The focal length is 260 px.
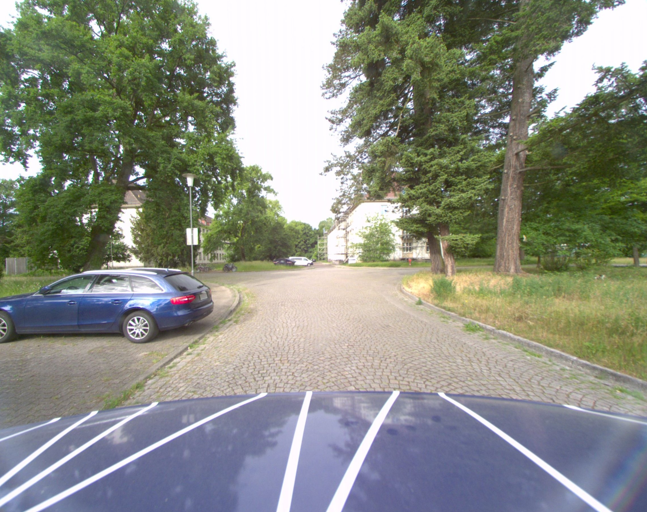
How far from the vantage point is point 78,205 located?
632 inches

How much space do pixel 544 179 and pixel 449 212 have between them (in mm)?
7540

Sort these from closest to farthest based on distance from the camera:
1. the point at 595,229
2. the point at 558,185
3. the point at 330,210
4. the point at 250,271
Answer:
the point at 595,229, the point at 558,185, the point at 330,210, the point at 250,271

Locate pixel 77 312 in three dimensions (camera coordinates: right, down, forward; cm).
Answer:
(-473, 107, 465)

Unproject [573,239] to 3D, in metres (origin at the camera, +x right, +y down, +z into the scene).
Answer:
(10.02, -0.64, 10.98)

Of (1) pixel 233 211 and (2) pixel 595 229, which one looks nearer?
(2) pixel 595 229

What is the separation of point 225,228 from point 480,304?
54.5 meters

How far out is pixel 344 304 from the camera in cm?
909

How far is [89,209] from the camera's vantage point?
51.7ft

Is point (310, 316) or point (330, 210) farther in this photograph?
point (330, 210)

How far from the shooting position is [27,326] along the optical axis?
15.1ft

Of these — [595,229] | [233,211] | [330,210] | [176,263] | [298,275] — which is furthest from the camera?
[233,211]

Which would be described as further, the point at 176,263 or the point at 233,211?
the point at 233,211

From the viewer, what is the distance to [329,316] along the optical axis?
7424 millimetres

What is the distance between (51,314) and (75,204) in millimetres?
16329

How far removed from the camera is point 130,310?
4743 mm

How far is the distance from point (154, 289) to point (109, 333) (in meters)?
1.13

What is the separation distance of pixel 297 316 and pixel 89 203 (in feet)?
56.2

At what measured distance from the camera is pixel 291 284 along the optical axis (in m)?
16.0

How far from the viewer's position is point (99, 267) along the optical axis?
757 inches

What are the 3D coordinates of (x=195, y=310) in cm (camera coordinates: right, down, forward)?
(-273, 115, 529)

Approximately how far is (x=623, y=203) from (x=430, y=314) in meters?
22.0

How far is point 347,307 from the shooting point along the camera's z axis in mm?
8721
